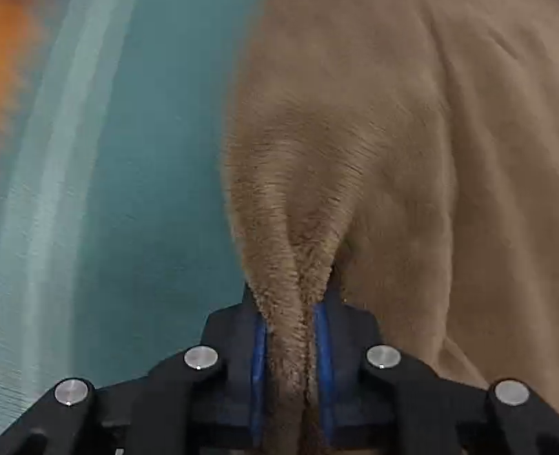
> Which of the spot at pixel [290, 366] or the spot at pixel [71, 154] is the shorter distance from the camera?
the spot at pixel [290, 366]
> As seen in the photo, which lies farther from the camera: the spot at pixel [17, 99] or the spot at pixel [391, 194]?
the spot at pixel [17, 99]
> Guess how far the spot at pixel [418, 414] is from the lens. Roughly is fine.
65 millimeters
